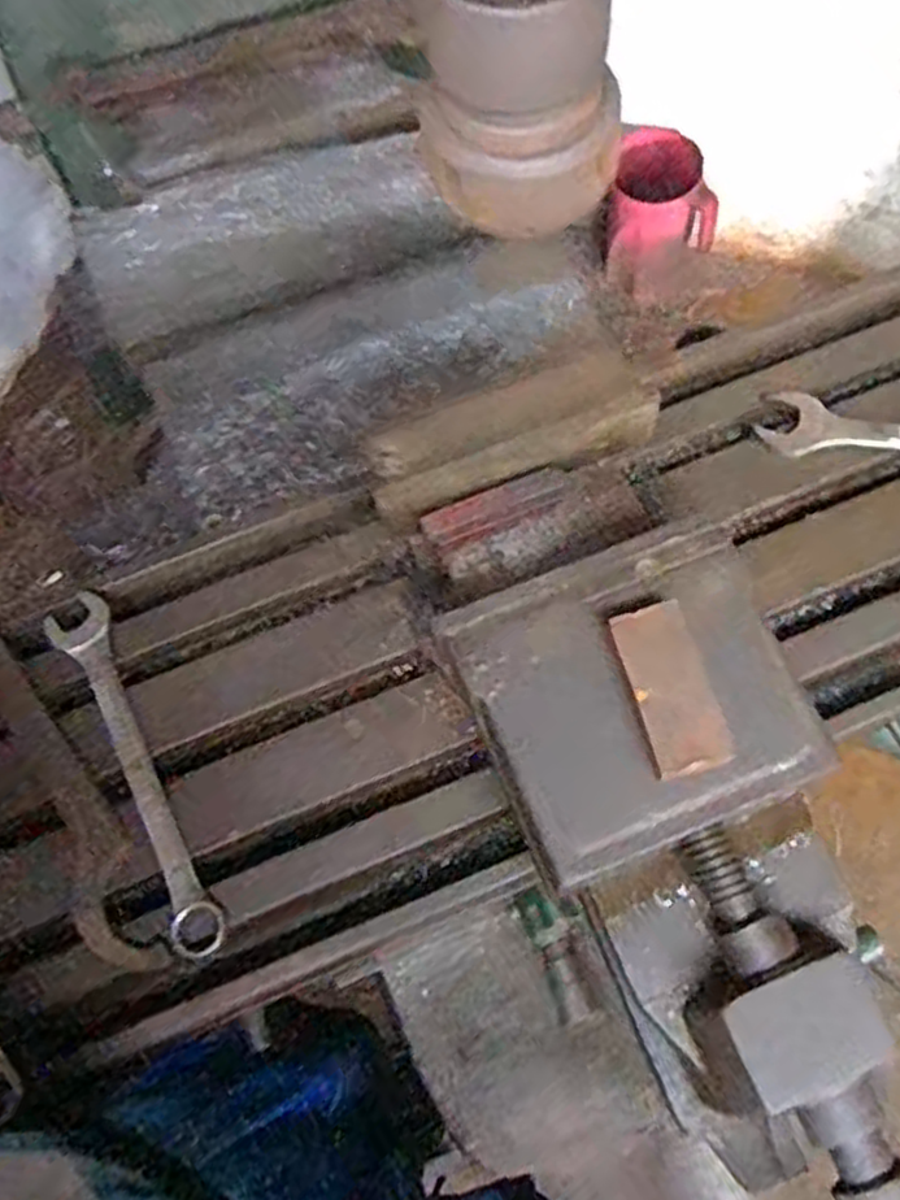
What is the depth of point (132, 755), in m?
0.519
